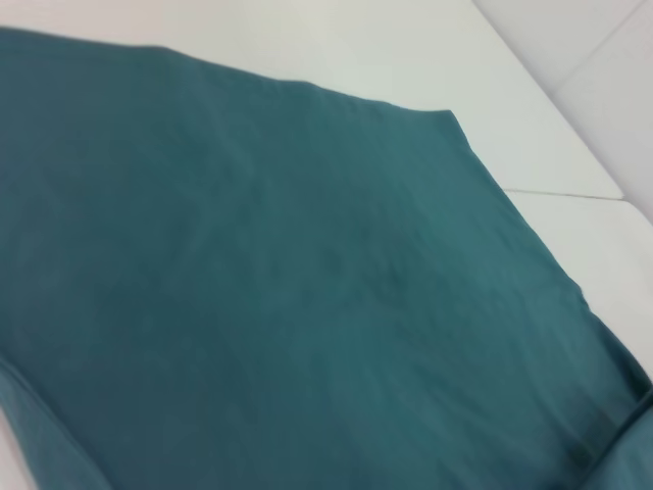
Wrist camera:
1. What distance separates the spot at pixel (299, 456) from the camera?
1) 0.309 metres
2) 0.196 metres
1
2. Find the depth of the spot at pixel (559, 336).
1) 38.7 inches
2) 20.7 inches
2
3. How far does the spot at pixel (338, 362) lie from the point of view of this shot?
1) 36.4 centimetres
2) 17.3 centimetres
1
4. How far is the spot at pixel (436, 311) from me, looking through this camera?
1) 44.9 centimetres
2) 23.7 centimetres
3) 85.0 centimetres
1
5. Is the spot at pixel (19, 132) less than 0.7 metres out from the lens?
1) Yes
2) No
1
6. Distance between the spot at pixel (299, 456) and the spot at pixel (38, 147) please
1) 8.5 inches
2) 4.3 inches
1
